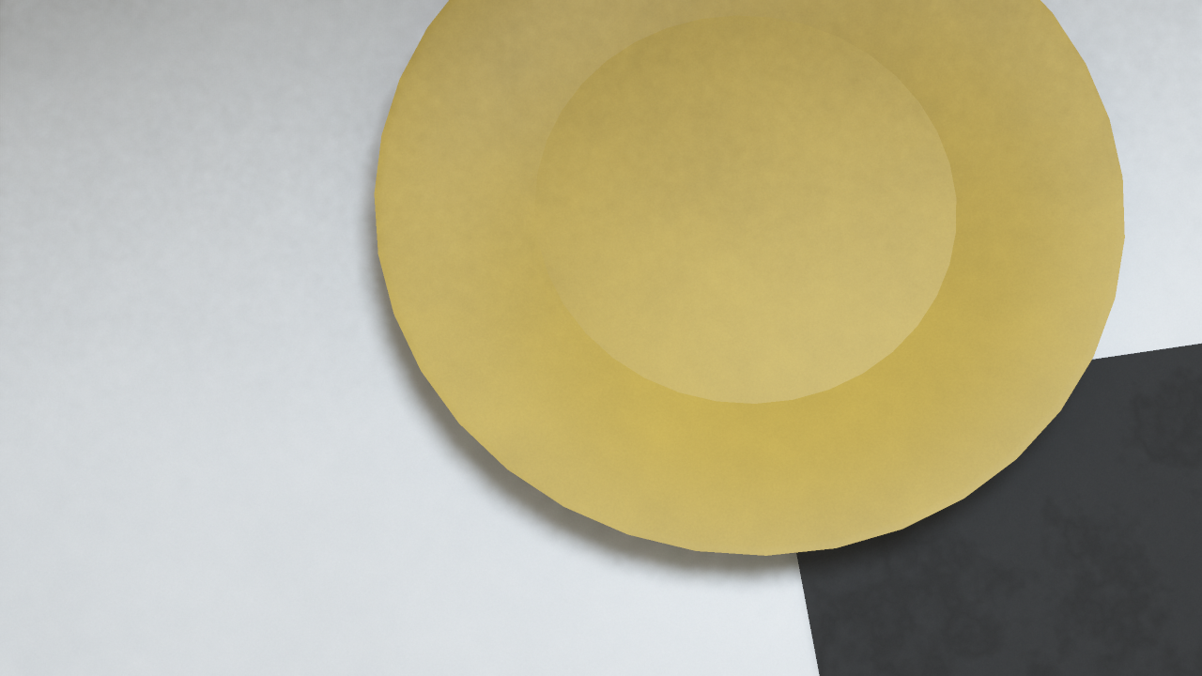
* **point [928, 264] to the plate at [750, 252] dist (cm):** 6.0
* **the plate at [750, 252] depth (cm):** 56.1
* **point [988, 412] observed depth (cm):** 53.1
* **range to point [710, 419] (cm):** 54.0
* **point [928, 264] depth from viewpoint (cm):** 55.9
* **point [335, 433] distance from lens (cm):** 54.8
